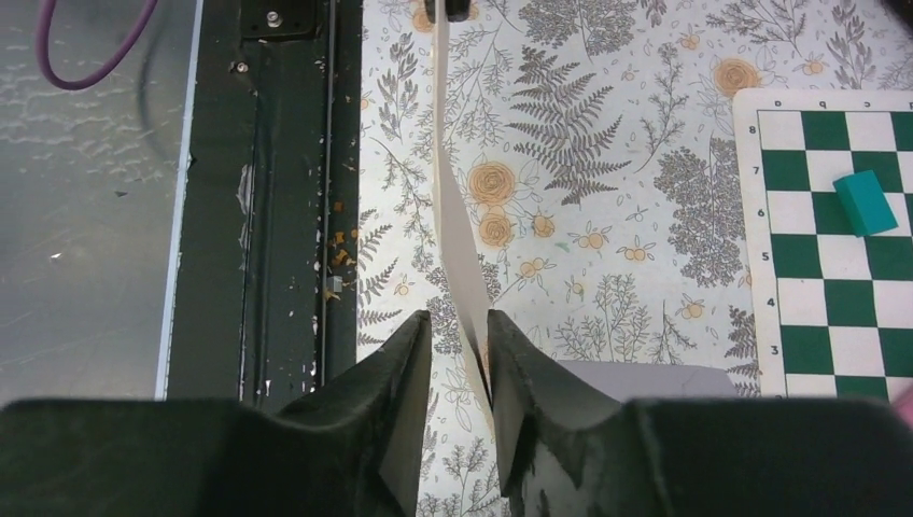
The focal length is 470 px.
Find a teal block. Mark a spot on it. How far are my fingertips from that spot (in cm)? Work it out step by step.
Where the fingertips would meet: at (458, 321), depth ≈ 14.9 cm
Teal block: at (860, 194), depth ≈ 36.6 cm
Ahead = object depth - fingertip depth = 36.6 - 14.9 = 21.7 cm
Right of the fingertips ≈ 31.9 cm
Down from the fingertips ≈ -7.4 cm
Distance = √(ahead² + right² + down²) = √(21.7² + 31.9² + (-7.4)²) = 39.3 cm
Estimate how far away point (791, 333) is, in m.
0.36
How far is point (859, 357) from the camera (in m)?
0.35
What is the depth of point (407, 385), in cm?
9.7
